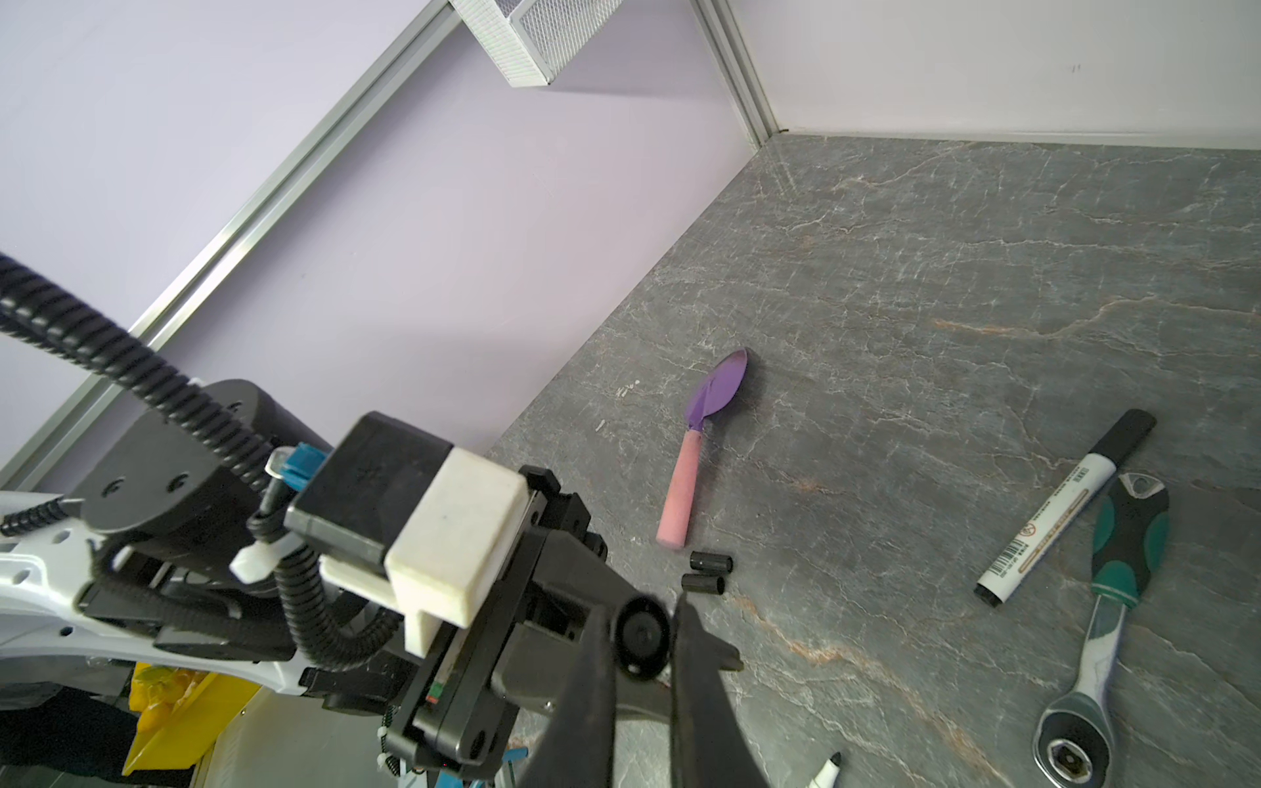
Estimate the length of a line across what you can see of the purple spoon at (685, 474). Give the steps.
Actual span ≈ 19.4 cm
Edge pixels: (661, 544), (728, 355)
Span in the image = sqrt((728 - 661)^2 + (544 - 355)^2) = 201 px
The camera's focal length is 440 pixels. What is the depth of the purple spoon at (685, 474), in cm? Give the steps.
Depth = focal length * actual span / span in the image = 440 * 19.4 / 201 = 42.5 cm
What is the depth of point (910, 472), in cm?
31.7
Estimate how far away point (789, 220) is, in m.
0.545
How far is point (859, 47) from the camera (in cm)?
49.2
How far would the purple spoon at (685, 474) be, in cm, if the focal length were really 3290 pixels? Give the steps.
Depth = focal length * actual span / span in the image = 3290 * 19.4 / 201 = 317.5 cm
